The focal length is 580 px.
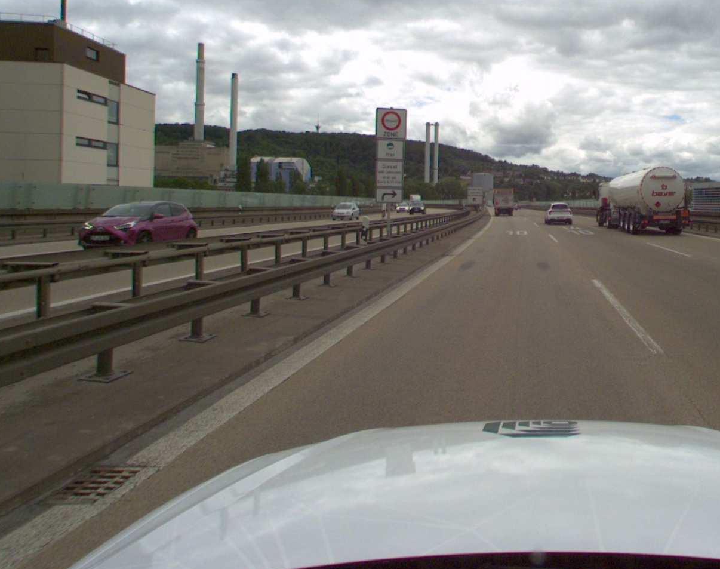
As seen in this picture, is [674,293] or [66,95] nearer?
[674,293]

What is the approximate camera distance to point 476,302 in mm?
9193

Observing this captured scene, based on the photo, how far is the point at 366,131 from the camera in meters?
16.3

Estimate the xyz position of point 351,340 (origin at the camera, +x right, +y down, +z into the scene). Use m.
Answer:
(-0.01, 0.62, 7.14)

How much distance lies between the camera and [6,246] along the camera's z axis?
23078mm

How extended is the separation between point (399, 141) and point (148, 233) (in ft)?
25.9

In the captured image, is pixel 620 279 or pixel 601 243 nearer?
pixel 620 279

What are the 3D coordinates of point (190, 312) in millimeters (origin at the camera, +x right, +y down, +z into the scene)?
(-1458, 222, 6143)

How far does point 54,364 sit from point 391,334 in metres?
3.54

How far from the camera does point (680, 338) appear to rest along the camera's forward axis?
606cm

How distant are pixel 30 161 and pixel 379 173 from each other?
159ft

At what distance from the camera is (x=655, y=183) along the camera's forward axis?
24235mm

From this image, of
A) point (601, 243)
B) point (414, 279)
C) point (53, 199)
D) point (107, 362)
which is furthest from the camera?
point (53, 199)

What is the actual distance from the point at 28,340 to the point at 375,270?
9138 millimetres

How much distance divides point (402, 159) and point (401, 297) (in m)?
7.09

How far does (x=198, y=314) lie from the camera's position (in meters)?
6.31

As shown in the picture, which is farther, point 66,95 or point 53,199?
point 66,95

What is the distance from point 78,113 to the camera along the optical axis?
5744cm

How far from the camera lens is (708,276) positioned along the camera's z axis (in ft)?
36.0

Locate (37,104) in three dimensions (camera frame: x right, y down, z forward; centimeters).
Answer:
(-2544, -1507, 5560)

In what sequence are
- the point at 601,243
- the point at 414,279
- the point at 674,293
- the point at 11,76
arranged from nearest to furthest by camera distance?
the point at 674,293 < the point at 414,279 < the point at 601,243 < the point at 11,76

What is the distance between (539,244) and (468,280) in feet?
36.8

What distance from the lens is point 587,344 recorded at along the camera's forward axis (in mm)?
6155
